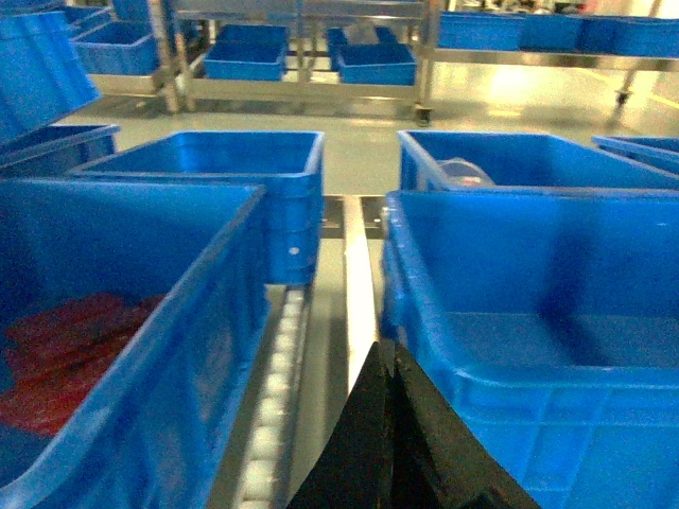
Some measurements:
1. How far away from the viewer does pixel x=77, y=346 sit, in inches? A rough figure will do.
17
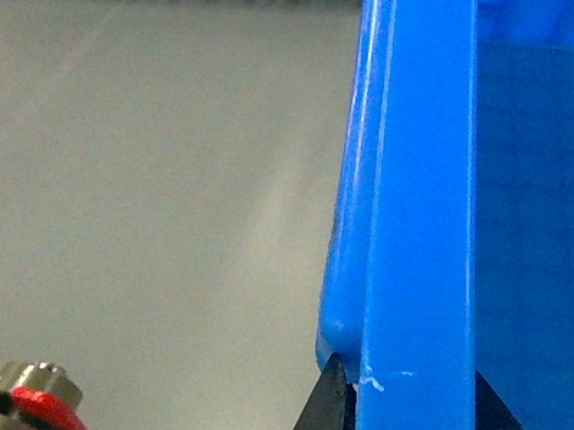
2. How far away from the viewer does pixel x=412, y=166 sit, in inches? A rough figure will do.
3
